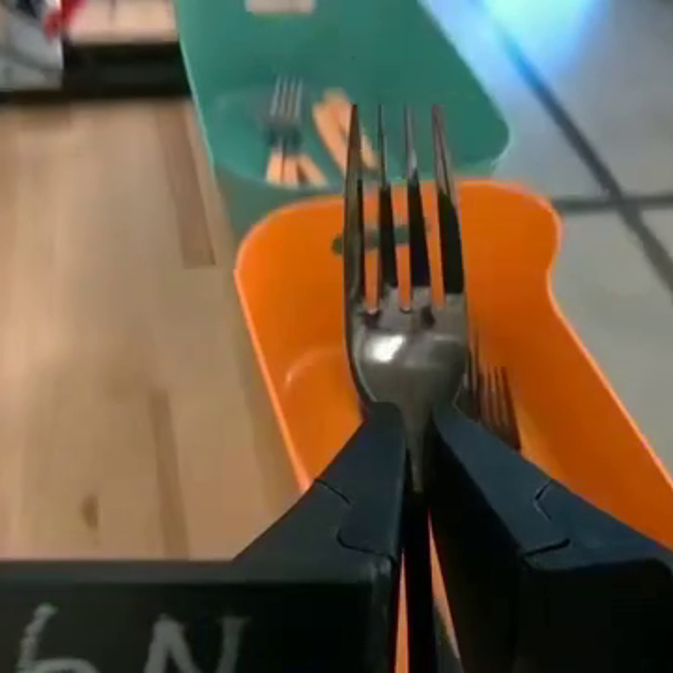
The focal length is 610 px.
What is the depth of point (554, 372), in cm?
36.3
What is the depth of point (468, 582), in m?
0.079
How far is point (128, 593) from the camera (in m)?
0.033
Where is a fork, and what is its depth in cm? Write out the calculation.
Location: (406, 318)
Edges: (357, 389), (460, 385)
Size in pixels = √((460 - 357)² + (389 - 385)²) = 103 px
True size ≈ 1.9 cm
Distance from the camera = focal length · true size / size in pixels = 610 · 1.9 / 103 = 11.3 cm
